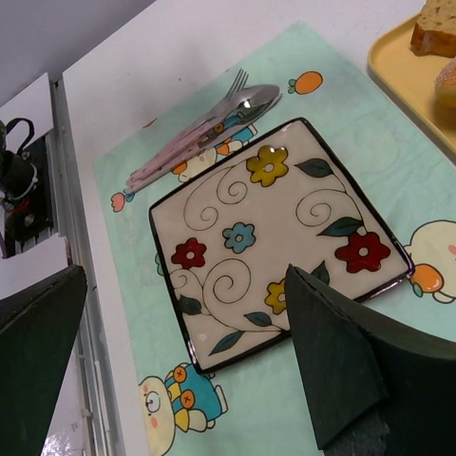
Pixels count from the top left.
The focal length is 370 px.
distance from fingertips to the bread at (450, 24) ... 39.1 cm
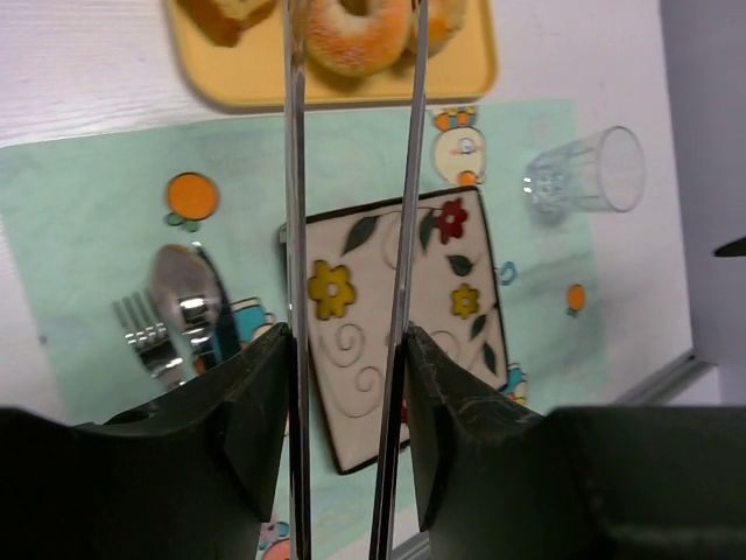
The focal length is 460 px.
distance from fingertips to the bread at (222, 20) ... 26.0 cm
